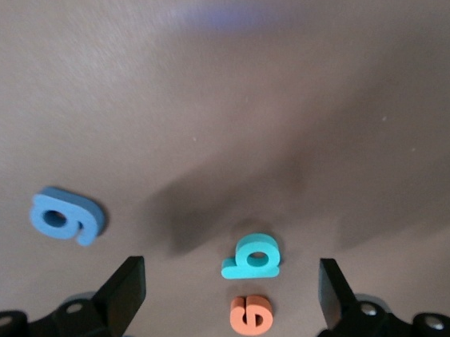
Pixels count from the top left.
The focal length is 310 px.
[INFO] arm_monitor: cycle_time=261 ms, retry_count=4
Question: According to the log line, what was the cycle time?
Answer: The cycle time was 261 ms.

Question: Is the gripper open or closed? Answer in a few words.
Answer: Open, fingers spread apart

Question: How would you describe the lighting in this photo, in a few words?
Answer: Dim, with soft shadows

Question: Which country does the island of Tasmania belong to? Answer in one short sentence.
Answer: Tasmania belongs to Australia.

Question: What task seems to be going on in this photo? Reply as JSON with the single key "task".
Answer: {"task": "picking up or sorting small coloured letter-shaped pieces"}

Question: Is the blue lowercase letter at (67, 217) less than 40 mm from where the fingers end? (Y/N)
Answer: N

